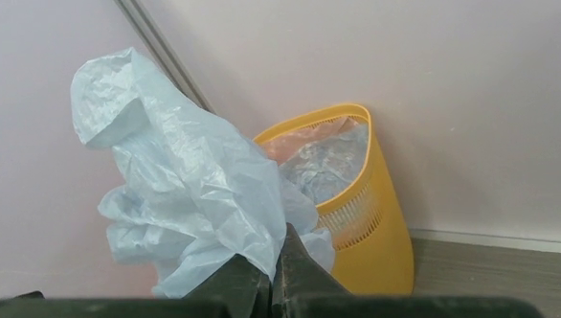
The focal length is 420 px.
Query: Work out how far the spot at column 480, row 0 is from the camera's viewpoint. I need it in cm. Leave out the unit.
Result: 50.1
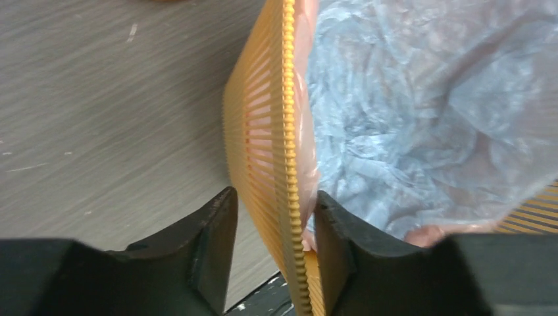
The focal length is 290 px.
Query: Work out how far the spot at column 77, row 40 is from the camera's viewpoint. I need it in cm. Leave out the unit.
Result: 31.9
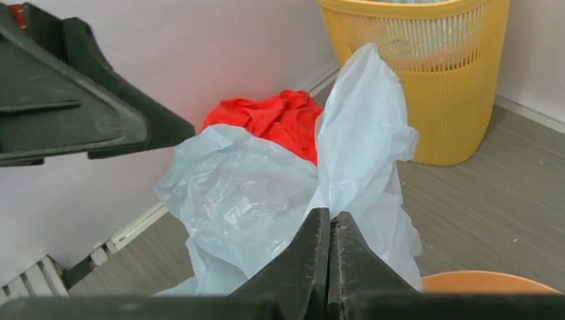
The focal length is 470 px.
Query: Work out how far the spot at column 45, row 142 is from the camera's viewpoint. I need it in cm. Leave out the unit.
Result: 23.4
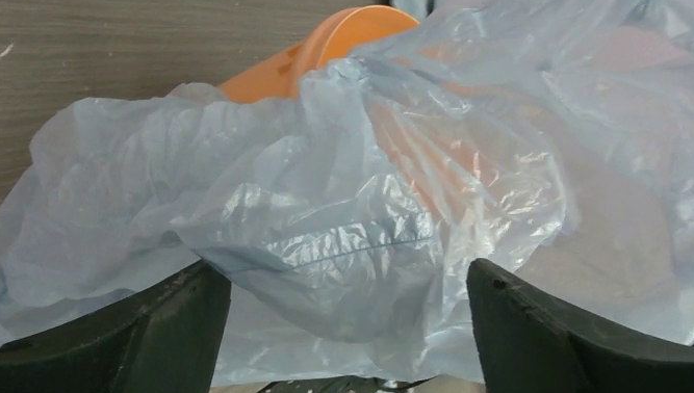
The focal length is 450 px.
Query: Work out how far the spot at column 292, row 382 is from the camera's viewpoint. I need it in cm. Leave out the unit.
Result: 53.9
